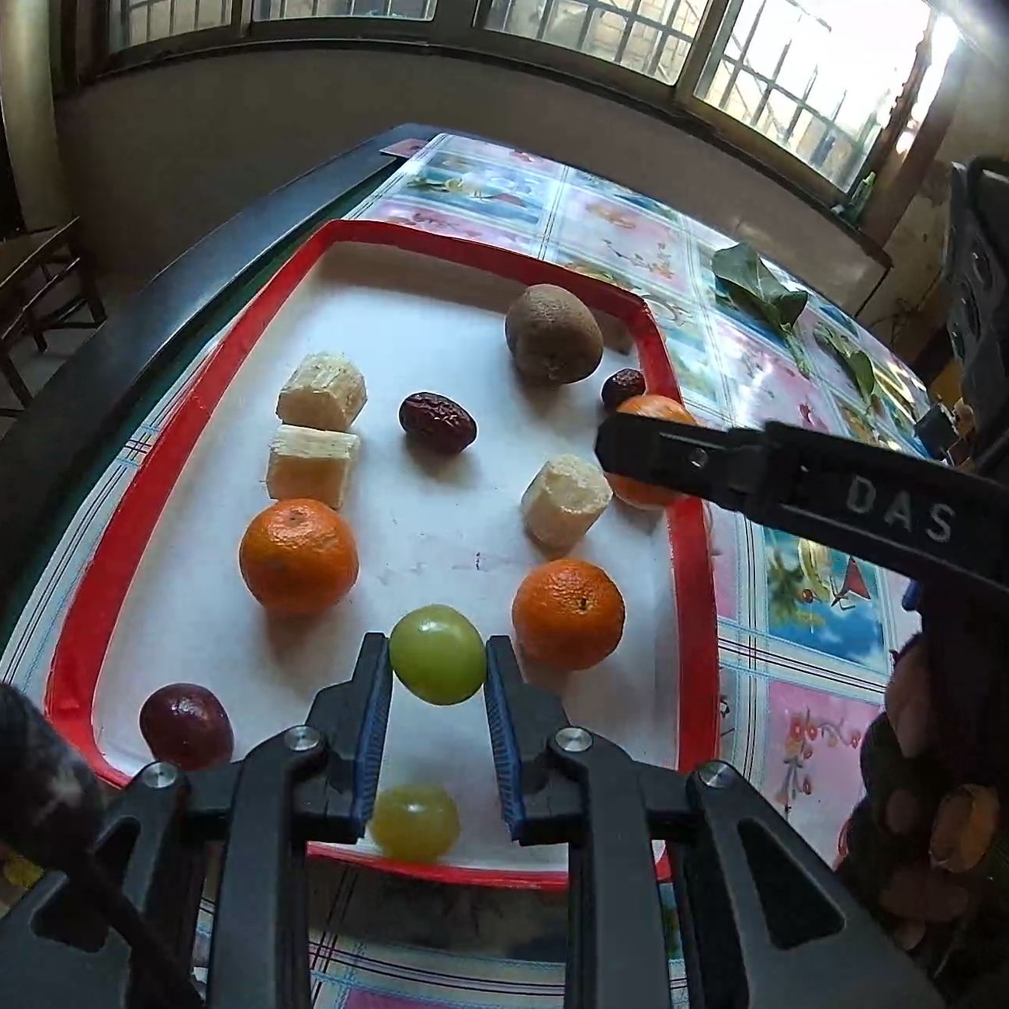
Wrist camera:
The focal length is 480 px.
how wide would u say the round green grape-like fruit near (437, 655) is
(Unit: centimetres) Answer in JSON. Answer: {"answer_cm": 2.7}
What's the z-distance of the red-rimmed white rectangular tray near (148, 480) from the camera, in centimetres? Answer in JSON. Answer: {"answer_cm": 14.4}
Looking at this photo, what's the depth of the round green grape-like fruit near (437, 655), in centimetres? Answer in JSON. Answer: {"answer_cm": 11.1}
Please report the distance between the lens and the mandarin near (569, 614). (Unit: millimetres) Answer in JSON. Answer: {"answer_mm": 136}
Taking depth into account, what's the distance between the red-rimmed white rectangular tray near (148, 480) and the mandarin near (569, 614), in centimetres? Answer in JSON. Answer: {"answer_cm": 14.5}
